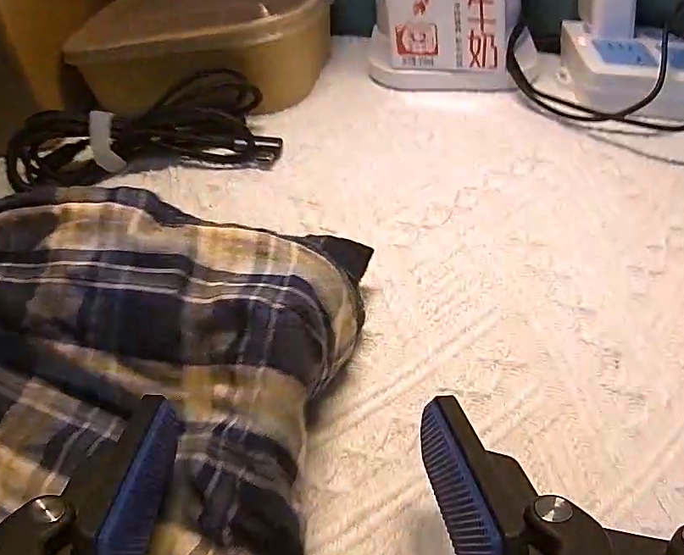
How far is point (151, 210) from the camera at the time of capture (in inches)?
5.61

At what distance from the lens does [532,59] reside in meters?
0.263

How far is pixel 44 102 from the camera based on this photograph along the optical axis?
0.885 feet

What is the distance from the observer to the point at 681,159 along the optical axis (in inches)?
8.16

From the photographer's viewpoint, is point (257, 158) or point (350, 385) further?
point (257, 158)

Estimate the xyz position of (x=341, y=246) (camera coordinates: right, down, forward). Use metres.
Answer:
(0.000, -0.011, 0.178)

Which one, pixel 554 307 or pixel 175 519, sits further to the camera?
pixel 554 307

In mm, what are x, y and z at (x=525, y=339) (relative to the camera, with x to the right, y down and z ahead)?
(60, 20, 163)

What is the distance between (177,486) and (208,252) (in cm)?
6.3

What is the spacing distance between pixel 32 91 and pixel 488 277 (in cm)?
27.3

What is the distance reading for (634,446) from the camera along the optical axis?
132 mm

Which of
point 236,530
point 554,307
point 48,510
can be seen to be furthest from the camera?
point 554,307

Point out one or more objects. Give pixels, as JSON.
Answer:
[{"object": "coiled cable", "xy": [135, 135]}]

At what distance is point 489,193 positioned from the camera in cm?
20.9

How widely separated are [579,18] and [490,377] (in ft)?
0.784

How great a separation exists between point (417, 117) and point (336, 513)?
0.635 feet

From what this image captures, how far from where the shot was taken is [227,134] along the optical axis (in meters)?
0.250

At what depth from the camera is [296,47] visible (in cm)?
25.3
